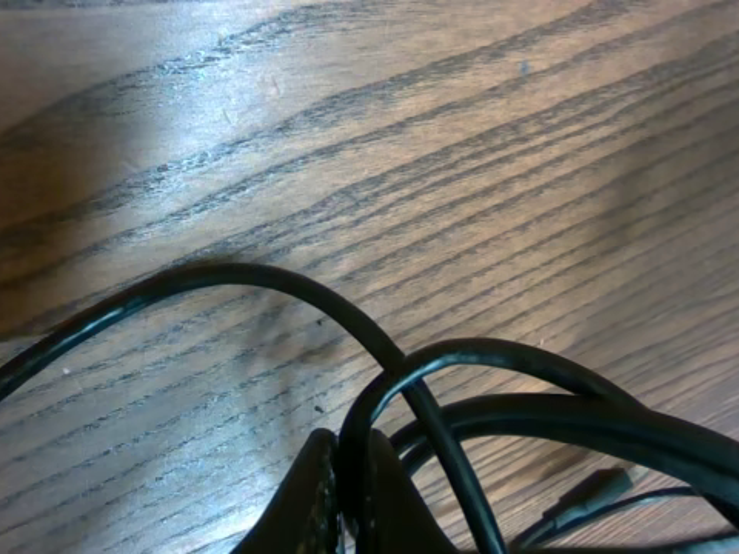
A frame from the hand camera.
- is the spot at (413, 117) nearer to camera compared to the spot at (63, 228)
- Nope.
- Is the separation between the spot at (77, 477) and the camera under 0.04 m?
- Nope.
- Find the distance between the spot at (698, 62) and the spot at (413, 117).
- 0.115 m.
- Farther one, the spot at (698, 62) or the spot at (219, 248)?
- The spot at (698, 62).
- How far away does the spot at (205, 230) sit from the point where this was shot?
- 0.108 m.
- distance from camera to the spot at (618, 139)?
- 0.162 m.
